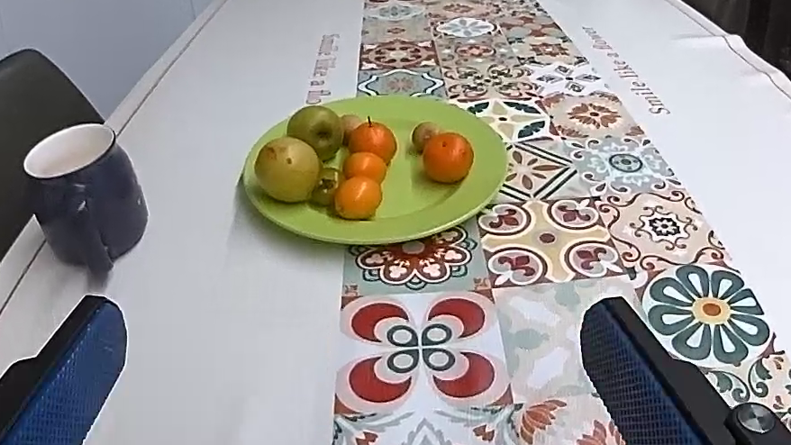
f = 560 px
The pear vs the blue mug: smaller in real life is the pear.
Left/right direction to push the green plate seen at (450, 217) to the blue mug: left.
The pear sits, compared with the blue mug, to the right in the photo.
